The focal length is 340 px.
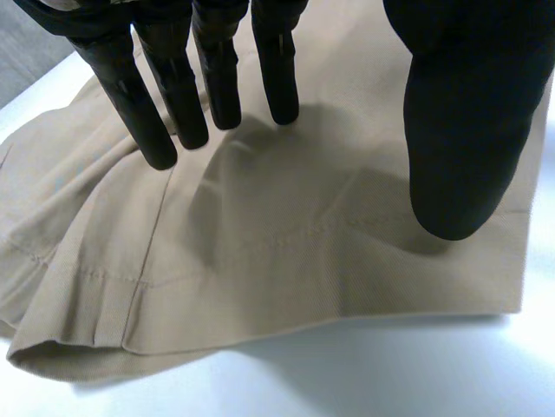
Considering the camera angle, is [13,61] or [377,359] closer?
[377,359]

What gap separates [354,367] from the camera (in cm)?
13.4

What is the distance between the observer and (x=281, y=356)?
5.69 inches

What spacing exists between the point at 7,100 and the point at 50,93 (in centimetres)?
18.6

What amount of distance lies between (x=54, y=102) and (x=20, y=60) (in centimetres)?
25.7

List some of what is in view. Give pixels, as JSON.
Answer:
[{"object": "shorts", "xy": [286, 261]}]

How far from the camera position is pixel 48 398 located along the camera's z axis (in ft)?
0.555

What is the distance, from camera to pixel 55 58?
677 mm

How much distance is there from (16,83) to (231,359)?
2.479 feet

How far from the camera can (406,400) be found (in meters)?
0.123

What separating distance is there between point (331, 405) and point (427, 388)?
3.6 centimetres

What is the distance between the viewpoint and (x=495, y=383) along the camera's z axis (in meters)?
0.118

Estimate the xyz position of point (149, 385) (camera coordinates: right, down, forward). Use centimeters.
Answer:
(-6.0, 8.0, 15.6)

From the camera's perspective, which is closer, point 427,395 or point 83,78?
point 427,395

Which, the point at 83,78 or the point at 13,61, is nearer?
the point at 83,78

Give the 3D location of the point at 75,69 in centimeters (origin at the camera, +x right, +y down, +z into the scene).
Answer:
(-34.8, -24.3, 57.7)

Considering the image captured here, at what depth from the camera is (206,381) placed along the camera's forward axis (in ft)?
0.488

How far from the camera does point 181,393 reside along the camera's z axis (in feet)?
0.490
